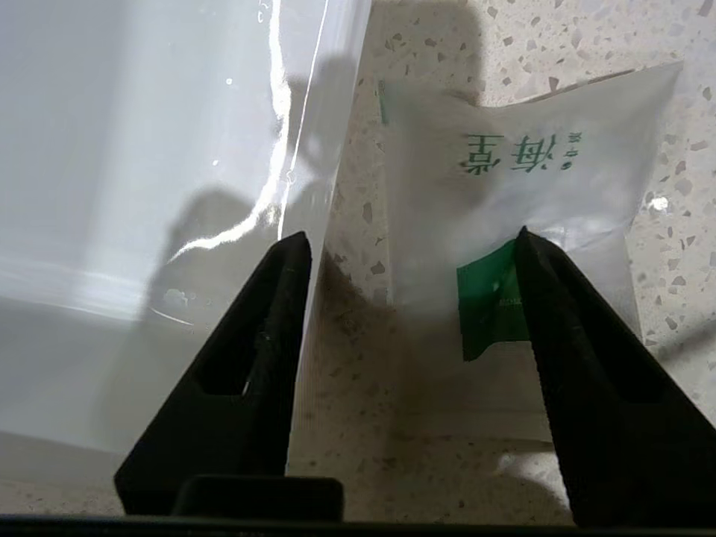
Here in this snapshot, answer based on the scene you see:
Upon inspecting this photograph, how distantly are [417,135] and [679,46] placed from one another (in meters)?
0.066

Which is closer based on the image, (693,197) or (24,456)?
(693,197)

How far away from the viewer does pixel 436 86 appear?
11.5 cm

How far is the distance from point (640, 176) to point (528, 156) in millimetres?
31

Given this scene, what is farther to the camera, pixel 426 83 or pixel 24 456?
pixel 24 456

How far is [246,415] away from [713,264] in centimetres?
12.6

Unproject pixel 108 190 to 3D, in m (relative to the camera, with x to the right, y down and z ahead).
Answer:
(-0.119, -0.037, 0.237)

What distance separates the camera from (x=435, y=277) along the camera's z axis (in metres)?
0.127

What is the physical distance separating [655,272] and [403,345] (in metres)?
0.071

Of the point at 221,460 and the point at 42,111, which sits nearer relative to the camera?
the point at 221,460

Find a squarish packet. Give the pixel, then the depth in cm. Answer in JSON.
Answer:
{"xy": [537, 186], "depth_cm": 11.8}

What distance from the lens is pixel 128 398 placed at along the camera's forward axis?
199mm

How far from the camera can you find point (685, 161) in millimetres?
121

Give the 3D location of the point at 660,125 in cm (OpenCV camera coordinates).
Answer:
(7.5, -3.5, 11.8)

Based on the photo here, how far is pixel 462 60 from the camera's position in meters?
0.114

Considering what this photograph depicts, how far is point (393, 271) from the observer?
0.418 feet

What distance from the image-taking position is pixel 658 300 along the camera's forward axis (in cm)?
13.0

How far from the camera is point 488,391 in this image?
13.6 centimetres
